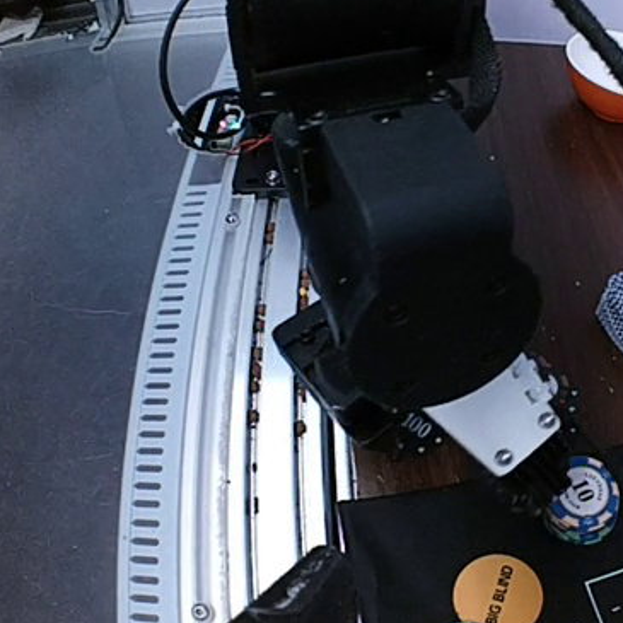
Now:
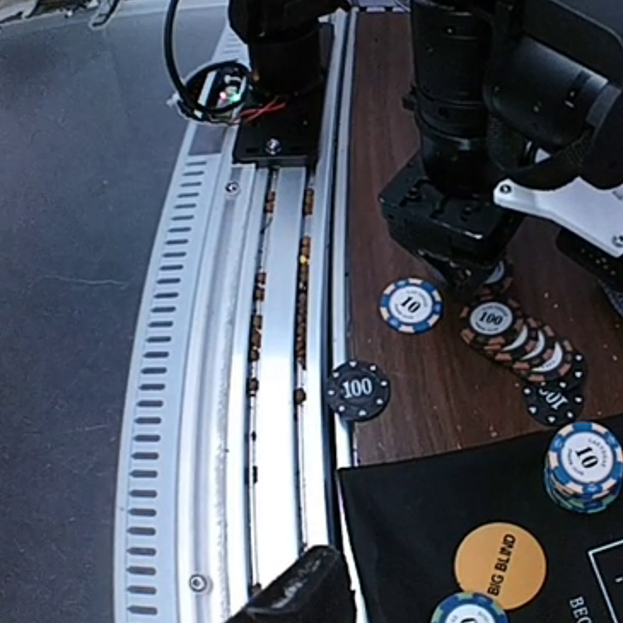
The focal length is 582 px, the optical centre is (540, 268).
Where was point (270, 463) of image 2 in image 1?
[271, 494]
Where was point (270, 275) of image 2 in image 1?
[270, 307]
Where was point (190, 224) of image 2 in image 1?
[190, 255]
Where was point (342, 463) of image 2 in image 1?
[342, 496]
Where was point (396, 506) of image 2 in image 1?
[396, 538]
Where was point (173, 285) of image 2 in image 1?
[174, 317]
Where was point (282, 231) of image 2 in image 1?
[282, 262]
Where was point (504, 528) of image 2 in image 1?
[501, 559]
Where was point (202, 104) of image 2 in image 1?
[202, 131]
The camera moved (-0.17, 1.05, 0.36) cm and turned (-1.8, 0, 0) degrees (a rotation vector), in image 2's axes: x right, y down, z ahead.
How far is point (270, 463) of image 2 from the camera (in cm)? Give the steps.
Match in image 1: (271, 494)
Lens distortion: too large to triangulate
Depth by eye ≈ 28.9 cm
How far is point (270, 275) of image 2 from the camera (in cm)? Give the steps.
Match in image 1: (270, 307)
Lens distortion: too large to triangulate
Depth by eye ≈ 35.8 cm
